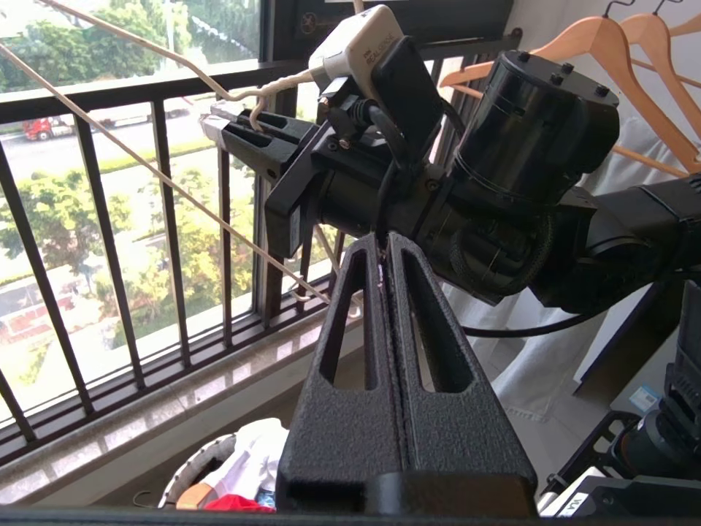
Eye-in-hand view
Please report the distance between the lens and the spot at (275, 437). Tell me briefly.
The camera sees the spot at (275, 437) at a depth of 115 centimeters.
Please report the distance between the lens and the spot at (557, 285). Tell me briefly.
The camera sees the spot at (557, 285) at a depth of 28 centimeters.
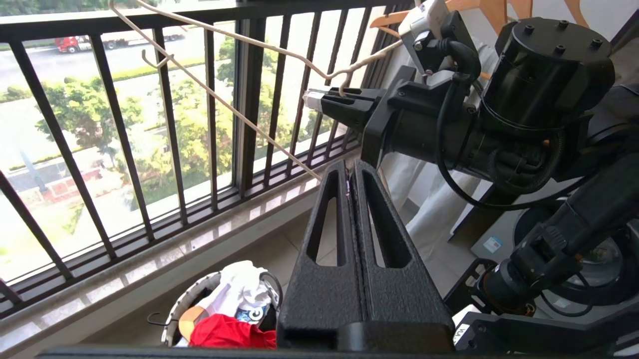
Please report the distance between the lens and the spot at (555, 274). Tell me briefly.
The camera sees the spot at (555, 274) at a depth of 56 centimeters.
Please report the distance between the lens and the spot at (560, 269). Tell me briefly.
The camera sees the spot at (560, 269) at a depth of 55 centimeters.
